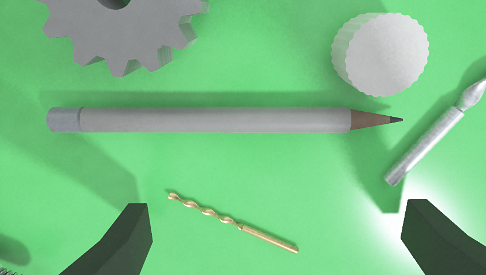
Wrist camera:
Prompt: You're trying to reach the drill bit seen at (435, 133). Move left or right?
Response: right

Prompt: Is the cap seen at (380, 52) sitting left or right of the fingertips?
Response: right

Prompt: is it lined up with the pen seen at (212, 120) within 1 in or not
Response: no

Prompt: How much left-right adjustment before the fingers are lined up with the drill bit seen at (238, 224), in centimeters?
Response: left: 1.5 cm

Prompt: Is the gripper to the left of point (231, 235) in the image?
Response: no

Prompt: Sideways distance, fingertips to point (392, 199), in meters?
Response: right: 0.047 m

